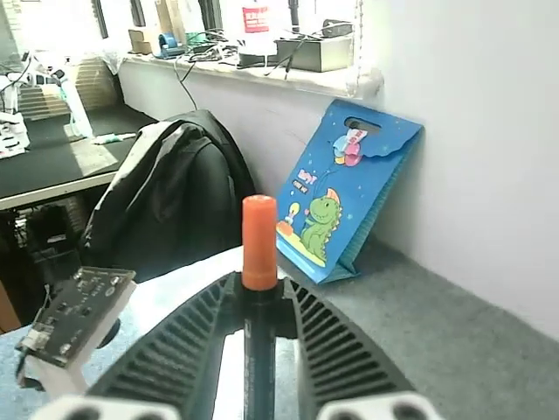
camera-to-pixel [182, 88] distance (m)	1.3
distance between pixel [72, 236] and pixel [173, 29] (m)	0.9
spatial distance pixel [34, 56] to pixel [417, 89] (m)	1.5
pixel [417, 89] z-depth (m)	0.5
